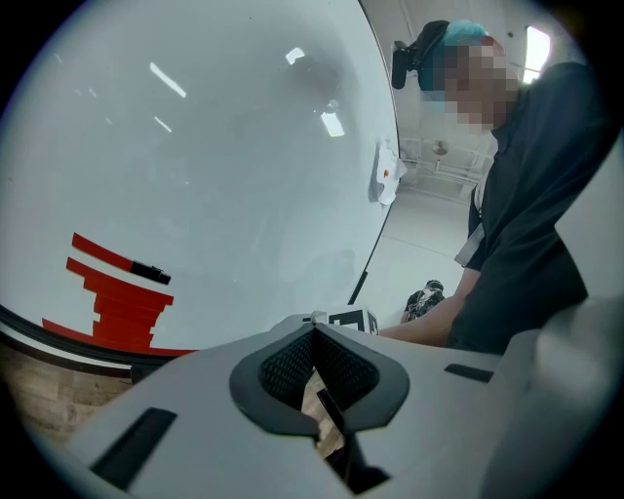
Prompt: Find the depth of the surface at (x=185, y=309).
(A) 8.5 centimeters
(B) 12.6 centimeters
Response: (B) 12.6 centimeters

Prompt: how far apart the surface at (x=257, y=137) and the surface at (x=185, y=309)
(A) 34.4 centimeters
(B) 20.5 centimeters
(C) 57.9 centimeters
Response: (B) 20.5 centimeters

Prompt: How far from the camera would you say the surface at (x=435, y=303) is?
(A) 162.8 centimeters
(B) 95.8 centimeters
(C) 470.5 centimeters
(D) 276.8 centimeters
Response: (B) 95.8 centimeters

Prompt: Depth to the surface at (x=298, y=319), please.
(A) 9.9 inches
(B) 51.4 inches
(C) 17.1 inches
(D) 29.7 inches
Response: (A) 9.9 inches

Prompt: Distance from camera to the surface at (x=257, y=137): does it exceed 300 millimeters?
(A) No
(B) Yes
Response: (A) No

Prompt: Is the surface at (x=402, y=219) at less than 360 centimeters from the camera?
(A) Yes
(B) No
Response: (A) Yes

